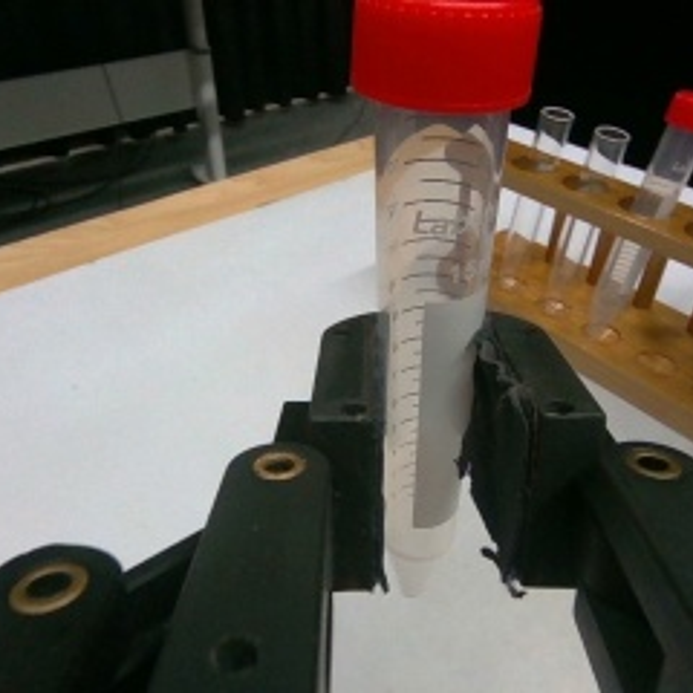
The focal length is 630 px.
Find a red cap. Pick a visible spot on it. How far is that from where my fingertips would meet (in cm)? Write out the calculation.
Where the fingertips would meet: at (423, 389), depth ≈ 11.4 cm
Red cap: at (443, 50), depth ≈ 6.0 cm
Forward = object depth - fingertip depth = 6.0 - 11.4 = -5.4 cm
Right of the fingertips ≈ -0.3 cm
Down from the fingertips ≈ -3.6 cm
Straight-line distance = √(forward² + right² + down²) = √((-5.4)² + (-0.3)² + (-3.6)²) = 6.5 cm
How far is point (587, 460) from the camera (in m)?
0.072
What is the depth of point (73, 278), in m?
0.376
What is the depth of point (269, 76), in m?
2.292
